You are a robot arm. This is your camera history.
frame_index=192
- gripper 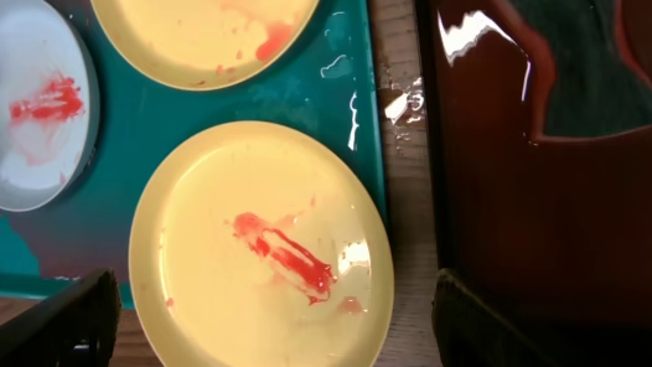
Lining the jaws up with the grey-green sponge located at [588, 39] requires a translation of 0.161 metres to the right and 0.034 metres up.
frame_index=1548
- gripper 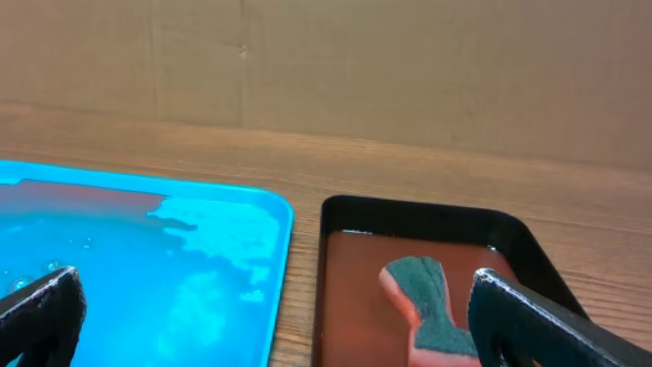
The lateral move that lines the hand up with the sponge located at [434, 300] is 0.120 metres to the right.
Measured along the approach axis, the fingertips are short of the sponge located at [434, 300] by 0.153 metres.
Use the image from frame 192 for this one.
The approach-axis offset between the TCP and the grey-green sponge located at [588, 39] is 0.139 metres.
